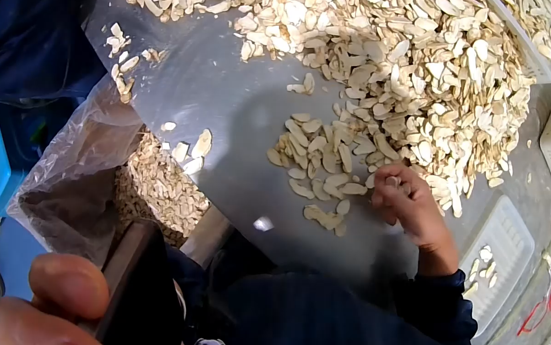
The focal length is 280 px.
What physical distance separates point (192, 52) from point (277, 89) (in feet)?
0.514

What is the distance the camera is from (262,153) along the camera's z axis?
1.358 feet

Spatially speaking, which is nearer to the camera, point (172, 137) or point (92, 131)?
point (172, 137)

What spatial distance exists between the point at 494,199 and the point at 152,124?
26.55 inches

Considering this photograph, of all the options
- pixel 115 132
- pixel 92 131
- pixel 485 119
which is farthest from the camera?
pixel 115 132

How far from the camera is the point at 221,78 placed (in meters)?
0.414

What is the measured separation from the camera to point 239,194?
41.1 cm

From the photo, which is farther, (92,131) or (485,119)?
(92,131)

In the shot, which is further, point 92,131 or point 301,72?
point 92,131

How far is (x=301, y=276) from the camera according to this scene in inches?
11.99

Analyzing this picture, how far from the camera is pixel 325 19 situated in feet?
1.251

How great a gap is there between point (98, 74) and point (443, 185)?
72.1cm

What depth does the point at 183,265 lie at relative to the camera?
24.7 centimetres

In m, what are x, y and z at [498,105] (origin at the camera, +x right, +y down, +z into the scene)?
(0.359, -0.104, 0.339)

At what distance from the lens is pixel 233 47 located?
0.422 m

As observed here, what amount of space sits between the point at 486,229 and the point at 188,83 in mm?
620

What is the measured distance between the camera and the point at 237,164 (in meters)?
0.413

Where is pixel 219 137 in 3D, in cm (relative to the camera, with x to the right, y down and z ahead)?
(-8.4, -5.2, 41.2)

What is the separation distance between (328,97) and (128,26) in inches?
15.13

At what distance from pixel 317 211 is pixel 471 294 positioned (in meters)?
0.398

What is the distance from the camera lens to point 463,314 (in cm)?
29.5

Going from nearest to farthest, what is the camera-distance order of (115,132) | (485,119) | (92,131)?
1. (485,119)
2. (92,131)
3. (115,132)

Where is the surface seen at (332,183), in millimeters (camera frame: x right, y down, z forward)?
(85, 17, 419)
